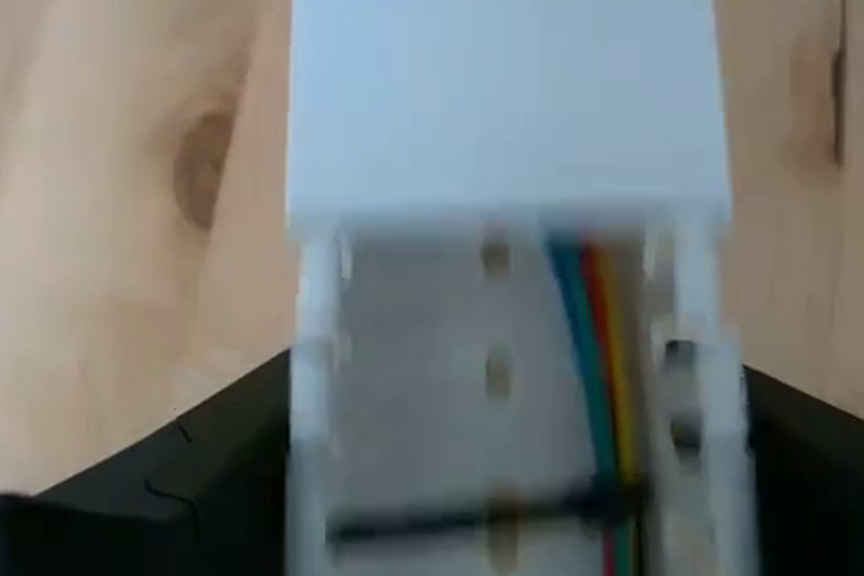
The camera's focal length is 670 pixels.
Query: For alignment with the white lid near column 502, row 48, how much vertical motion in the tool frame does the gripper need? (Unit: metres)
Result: up by 0.052
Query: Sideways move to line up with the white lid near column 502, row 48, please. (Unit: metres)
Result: left by 0.004
